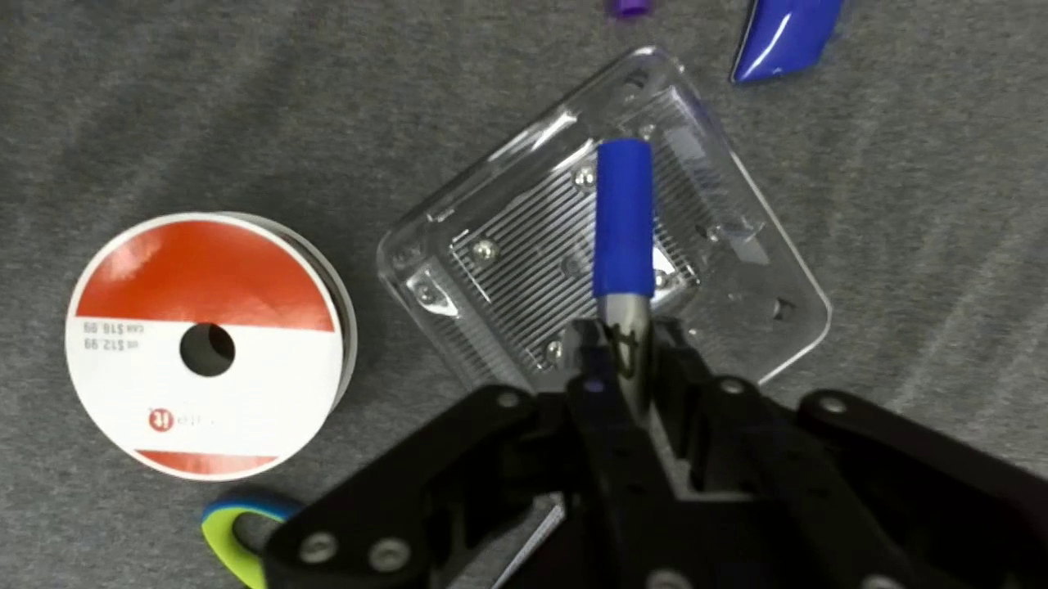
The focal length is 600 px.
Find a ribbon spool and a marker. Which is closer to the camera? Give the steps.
Ribbon spool: at (258, 352), depth ≈ 21.8 cm
Marker: at (625, 216), depth ≈ 17.0 cm
Comparison: 17.0 < 21.8
Answer: marker
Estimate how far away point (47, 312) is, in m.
0.236
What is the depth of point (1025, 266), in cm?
25.1
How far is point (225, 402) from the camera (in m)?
0.220
